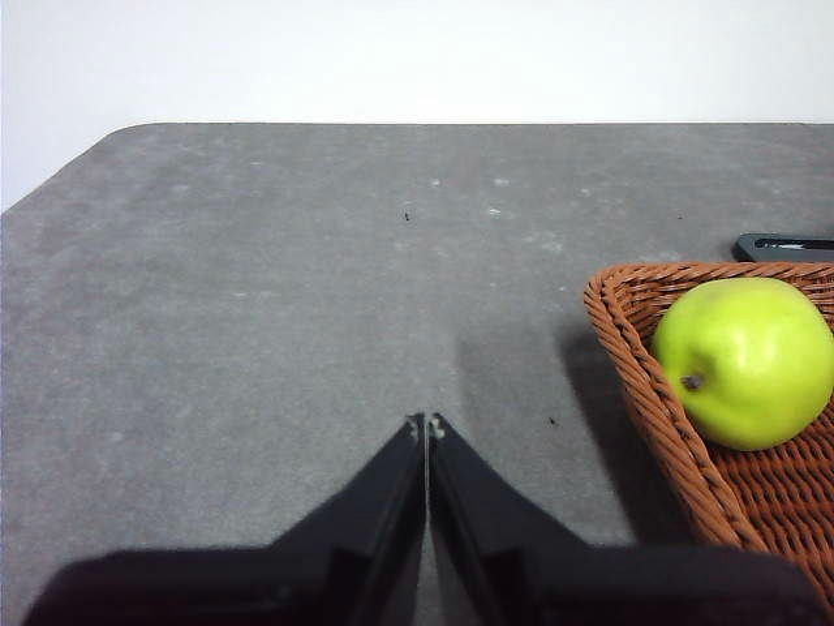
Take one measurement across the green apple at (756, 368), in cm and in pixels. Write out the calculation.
True span ≈ 7.1 cm
Edges: (701, 285), (799, 432)
Apparent span = sqrt((799 - 701)^2 + (432 - 285)^2) = 177 px
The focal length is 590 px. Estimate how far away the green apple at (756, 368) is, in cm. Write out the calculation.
Depth = focal length * true span / apparent span = 590 * 7.1 / 177 = 23.7 cm
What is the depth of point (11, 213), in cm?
50.2
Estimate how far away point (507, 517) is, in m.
0.086
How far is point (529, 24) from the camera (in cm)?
68.2
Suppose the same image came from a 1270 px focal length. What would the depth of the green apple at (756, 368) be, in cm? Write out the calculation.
Depth = focal length * true span / apparent span = 1270 * 7.1 / 177 = 50.9 cm
